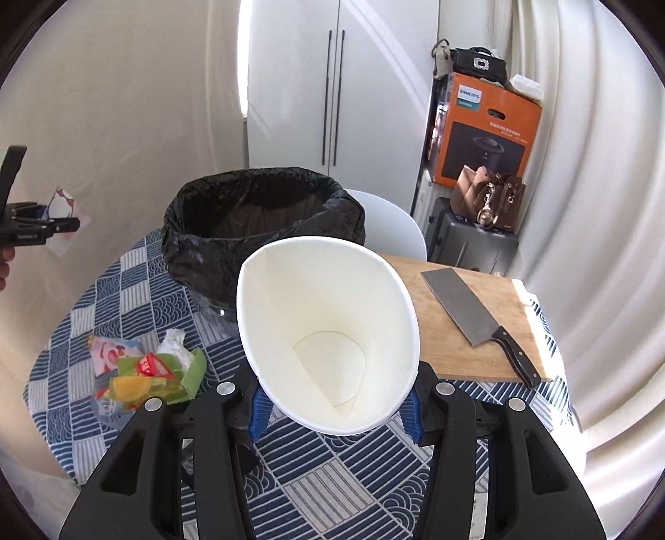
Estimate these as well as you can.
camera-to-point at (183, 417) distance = 6.5 centimetres
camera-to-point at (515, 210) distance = 83.3 centimetres
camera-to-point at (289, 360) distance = 11.3 centimetres
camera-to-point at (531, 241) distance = 81.7 centimetres
